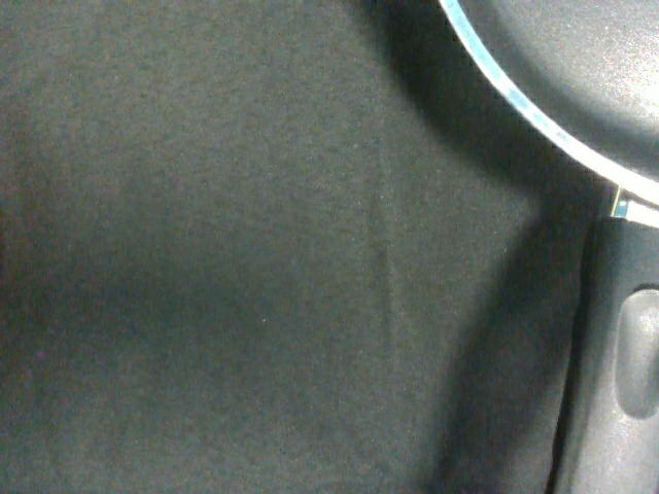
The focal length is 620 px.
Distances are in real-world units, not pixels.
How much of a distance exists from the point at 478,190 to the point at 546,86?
4.2cm

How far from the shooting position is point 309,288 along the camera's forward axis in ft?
0.752

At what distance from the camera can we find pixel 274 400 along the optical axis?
0.753 feet

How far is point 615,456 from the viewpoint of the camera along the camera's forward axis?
0.574 feet

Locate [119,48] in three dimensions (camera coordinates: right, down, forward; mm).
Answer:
(-77, -73, 230)

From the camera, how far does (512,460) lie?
0.749 feet

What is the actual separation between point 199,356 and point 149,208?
57mm

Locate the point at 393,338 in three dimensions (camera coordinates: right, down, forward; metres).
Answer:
(0.023, 0.033, 0.229)

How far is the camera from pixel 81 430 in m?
0.230

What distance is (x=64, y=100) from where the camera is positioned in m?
0.231

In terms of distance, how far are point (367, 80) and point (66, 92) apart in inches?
4.32

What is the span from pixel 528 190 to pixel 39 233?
0.586 feet

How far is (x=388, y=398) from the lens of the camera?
22.9 cm

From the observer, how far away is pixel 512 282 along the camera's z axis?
0.228 metres

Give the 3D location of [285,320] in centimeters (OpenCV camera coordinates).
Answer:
(-1.7, 2.7, 22.9)

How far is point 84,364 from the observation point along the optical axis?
23.0 centimetres

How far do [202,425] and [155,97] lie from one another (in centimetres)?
12.1

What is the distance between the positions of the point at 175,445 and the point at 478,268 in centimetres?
12.8
